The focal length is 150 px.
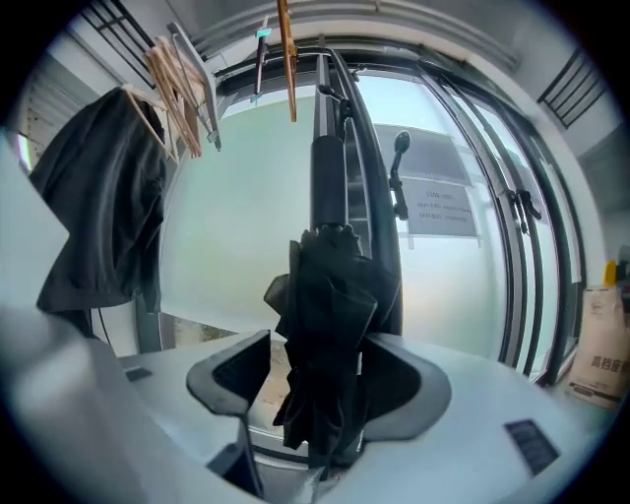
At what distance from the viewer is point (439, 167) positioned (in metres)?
0.427

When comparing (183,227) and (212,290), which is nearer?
(212,290)

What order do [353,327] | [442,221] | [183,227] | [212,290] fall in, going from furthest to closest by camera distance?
[183,227] → [212,290] → [442,221] → [353,327]

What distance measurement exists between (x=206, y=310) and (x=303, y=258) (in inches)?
24.32

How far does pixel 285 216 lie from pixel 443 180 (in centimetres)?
59.8

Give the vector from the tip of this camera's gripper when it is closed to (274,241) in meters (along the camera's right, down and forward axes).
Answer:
(-0.131, -0.098, 0.377)

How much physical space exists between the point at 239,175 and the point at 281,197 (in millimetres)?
251

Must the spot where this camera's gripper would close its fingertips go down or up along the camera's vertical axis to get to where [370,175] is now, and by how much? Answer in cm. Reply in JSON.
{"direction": "up", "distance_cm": 12.3}

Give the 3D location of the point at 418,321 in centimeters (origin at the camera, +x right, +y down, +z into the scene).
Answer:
(30.8, 19.8, 37.1)

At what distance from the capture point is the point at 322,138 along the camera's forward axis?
95 millimetres

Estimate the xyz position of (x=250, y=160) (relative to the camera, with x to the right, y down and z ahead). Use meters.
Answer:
(-0.289, -0.419, 0.566)

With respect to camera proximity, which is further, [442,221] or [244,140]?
[244,140]

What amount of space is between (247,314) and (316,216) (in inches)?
19.23

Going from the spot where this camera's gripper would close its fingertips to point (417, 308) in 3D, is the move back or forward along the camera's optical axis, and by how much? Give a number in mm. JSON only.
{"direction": "forward", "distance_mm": 270}

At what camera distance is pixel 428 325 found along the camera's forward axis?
1.192 ft

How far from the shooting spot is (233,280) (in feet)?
1.588

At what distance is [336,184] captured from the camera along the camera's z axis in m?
0.092

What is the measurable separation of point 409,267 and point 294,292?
0.431m

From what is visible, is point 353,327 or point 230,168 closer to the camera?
point 353,327

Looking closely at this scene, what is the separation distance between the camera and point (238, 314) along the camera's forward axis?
0.462 metres

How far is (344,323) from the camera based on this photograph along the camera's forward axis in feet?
0.234

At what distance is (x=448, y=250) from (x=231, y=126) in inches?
48.67

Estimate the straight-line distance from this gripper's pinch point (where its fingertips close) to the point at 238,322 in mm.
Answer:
473

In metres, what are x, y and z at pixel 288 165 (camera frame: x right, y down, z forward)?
(-0.105, -0.350, 0.528)

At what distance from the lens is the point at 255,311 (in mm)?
456

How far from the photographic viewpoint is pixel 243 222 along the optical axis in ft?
1.684

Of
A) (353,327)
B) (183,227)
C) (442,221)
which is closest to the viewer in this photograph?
(353,327)
